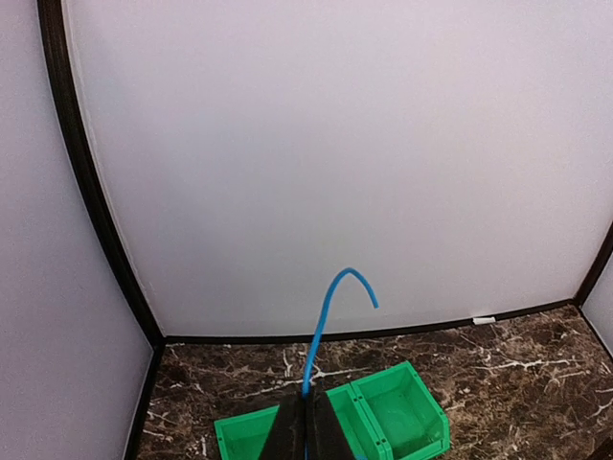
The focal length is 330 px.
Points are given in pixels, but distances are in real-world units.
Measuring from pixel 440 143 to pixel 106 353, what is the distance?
0.72m

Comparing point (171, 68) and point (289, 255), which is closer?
point (171, 68)

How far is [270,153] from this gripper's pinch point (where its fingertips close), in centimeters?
45.2

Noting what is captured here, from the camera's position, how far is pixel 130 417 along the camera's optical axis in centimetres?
56.1

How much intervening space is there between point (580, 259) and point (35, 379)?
3.891 ft

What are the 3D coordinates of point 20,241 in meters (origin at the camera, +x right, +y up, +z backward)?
(-0.379, -0.013, -0.337)

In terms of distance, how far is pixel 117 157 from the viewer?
496 mm

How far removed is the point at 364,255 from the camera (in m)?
0.62

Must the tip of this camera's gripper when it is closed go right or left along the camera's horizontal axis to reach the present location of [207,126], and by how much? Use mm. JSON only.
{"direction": "left", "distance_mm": 143}

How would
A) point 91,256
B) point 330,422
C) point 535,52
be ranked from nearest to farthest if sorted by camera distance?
point 330,422 < point 535,52 < point 91,256

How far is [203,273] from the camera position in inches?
25.01

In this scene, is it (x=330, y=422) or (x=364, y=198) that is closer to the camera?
(x=330, y=422)

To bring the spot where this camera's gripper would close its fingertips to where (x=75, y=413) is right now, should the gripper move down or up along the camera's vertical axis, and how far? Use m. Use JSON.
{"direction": "down", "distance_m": 0.243}

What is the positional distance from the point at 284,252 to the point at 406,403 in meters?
0.38

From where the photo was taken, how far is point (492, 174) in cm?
53.1

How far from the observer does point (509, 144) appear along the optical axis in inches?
19.58

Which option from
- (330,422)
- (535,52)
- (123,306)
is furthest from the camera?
(123,306)

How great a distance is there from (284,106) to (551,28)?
19.47 inches

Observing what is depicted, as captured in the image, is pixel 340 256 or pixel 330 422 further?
pixel 340 256

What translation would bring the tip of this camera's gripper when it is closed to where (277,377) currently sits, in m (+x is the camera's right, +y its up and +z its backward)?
(-0.046, -0.244, -0.537)

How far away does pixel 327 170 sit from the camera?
0.52m

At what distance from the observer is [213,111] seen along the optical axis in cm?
46.5

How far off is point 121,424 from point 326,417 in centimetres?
66.6

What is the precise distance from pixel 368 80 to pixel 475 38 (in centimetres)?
19.4

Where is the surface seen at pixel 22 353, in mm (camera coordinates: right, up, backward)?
(-370, -163, -311)

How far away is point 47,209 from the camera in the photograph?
401mm

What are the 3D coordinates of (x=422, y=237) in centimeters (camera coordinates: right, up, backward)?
(23.9, -1.1, -60.1)
